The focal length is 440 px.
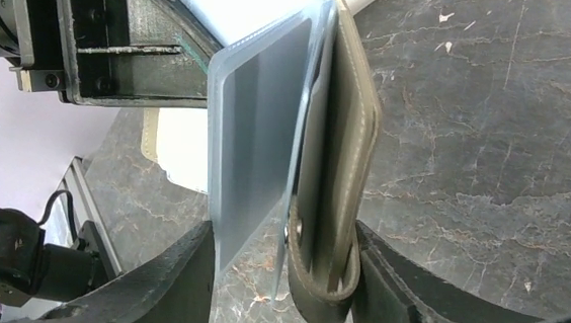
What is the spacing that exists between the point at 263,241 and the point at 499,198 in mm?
180

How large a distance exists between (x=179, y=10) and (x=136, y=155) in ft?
1.439

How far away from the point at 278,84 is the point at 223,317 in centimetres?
26.5

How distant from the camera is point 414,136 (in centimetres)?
28.2

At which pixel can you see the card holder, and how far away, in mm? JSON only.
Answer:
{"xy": [355, 127], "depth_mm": 113}

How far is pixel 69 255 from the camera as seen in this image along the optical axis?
502 mm

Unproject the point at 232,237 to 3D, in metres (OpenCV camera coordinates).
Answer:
(-0.017, 0.025, 0.140)

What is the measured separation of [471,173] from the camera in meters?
0.245

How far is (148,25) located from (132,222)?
0.380 m

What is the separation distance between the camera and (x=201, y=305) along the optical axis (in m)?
0.123

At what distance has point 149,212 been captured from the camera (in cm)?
50.2

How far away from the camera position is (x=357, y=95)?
114mm

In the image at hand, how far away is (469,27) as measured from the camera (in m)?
0.283

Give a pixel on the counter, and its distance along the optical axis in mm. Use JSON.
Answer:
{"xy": [546, 116], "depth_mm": 228}

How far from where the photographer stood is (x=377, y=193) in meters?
0.286

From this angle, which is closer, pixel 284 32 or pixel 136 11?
pixel 284 32

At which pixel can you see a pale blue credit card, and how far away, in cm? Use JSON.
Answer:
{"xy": [257, 127], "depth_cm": 12.9}

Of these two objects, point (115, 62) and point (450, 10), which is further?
point (450, 10)

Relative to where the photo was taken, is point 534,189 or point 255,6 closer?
point 255,6

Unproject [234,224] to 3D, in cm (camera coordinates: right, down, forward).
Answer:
(-1.6, 2.0, 13.8)
